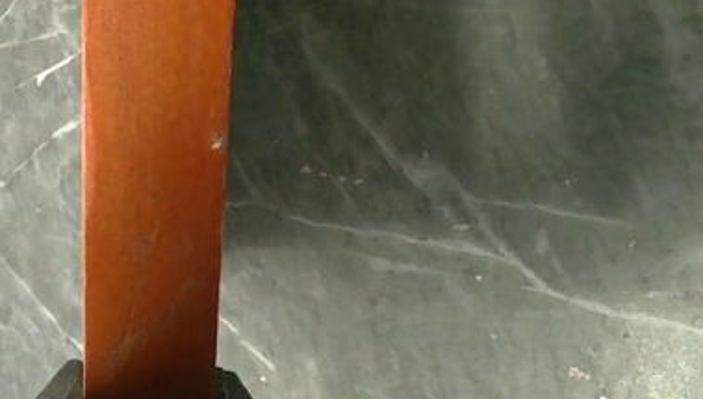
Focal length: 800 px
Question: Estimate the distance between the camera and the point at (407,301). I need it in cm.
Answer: ~34.2 centimetres.

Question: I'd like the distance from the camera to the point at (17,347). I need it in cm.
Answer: ~57.1 centimetres.

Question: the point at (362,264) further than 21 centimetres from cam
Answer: Yes.

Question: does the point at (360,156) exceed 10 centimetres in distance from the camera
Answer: Yes.

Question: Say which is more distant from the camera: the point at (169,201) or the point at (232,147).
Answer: The point at (232,147).

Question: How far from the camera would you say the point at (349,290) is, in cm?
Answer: ~36.2 centimetres.

